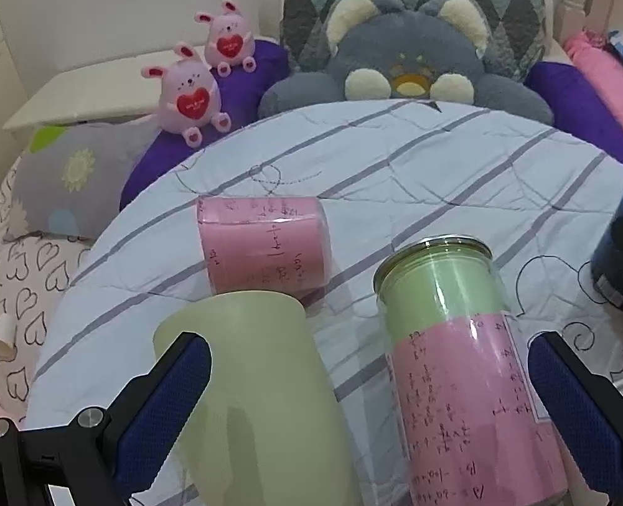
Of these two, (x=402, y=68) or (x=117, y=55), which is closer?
(x=402, y=68)

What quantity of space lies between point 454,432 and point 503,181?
22.6 centimetres

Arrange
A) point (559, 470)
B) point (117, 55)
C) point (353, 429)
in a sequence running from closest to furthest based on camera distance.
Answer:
point (559, 470) < point (353, 429) < point (117, 55)

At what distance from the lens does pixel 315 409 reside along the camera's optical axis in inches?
5.65

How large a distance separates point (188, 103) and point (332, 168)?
37.6cm

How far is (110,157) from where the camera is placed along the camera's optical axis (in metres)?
0.840

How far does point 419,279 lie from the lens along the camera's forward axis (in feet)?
0.567

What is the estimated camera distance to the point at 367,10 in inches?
27.65

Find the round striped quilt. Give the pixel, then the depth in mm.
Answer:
(437,164), 301 mm

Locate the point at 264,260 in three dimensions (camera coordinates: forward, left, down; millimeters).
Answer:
(199, 25, 4)

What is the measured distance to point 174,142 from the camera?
605mm

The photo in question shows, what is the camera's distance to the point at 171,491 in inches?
6.64

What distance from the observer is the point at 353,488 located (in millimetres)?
133

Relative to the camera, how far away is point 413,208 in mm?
275

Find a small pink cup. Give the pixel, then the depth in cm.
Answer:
[263,245], 19.8 cm

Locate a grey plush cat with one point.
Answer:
(406, 65)

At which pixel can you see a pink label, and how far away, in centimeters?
[462, 388], 13.5 centimeters

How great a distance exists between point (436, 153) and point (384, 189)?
66 millimetres

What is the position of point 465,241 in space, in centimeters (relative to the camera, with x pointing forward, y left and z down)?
(17.7, -7.5, -0.5)

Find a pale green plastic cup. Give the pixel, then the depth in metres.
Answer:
(263,426), 0.132 metres

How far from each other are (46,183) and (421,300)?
1073 millimetres

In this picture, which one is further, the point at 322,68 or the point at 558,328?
the point at 322,68
